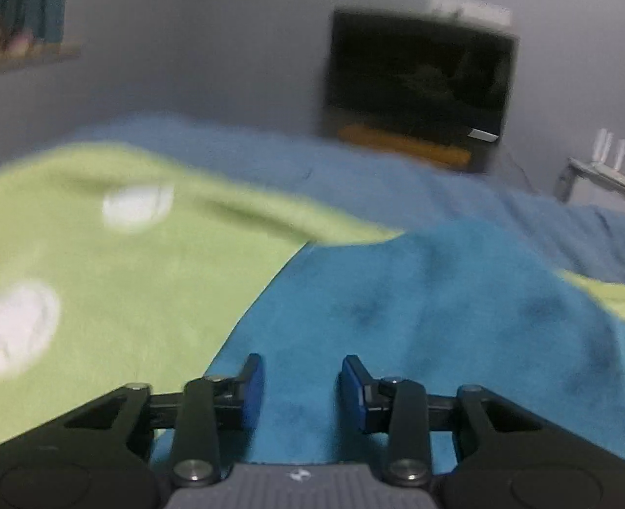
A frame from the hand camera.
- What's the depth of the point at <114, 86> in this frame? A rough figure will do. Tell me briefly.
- 163cm or so.
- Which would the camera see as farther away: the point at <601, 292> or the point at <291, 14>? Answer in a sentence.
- The point at <291, 14> is deeper.
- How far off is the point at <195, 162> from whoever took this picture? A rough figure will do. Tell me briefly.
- Maybe 64cm.
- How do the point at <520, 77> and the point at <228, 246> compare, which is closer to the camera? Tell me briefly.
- The point at <228, 246>, I think.
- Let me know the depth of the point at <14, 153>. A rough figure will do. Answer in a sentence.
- It's roughly 131cm from the lens.
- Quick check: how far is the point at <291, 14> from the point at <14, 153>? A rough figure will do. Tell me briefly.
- Approximately 153cm.
